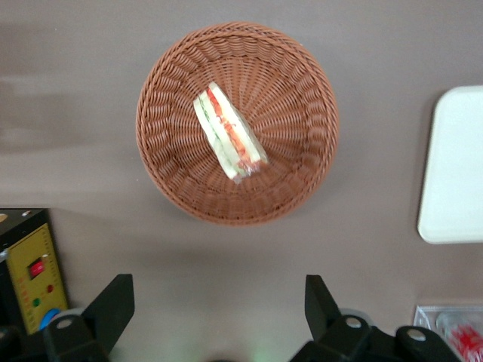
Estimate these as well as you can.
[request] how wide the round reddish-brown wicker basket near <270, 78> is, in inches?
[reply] 11.3 in
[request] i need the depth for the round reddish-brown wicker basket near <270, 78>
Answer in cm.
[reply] 43.7 cm
